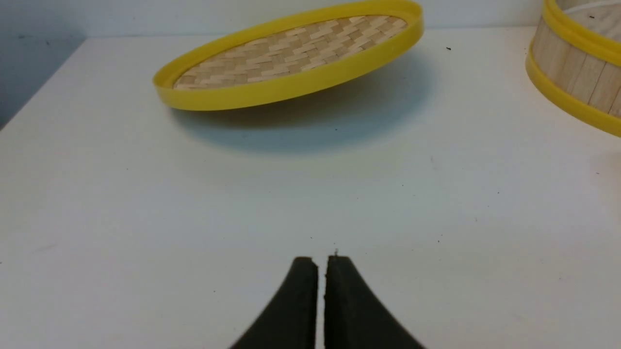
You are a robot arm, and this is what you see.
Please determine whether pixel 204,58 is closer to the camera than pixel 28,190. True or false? False.
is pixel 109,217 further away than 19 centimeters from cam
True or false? True.
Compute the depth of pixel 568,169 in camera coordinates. 35.3 centimeters.
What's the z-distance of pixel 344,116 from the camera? 42.0 centimeters.
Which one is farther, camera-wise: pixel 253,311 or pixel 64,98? Pixel 64,98.
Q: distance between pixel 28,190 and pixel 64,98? 14.8 centimeters.
